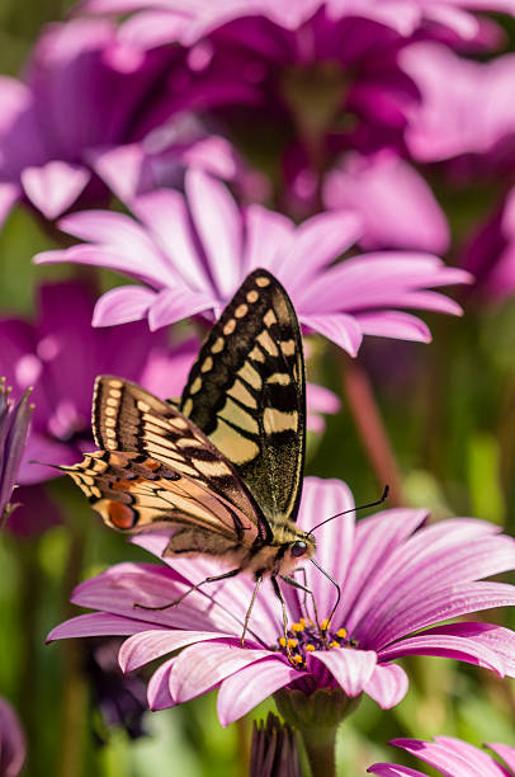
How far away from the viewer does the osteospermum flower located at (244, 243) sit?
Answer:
The depth is 292 mm.
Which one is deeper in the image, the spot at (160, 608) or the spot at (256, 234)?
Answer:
The spot at (256, 234) is further away.
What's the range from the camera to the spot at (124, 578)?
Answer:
The spot at (124, 578) sits about 229 mm away.
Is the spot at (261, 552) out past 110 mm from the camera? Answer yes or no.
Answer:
yes
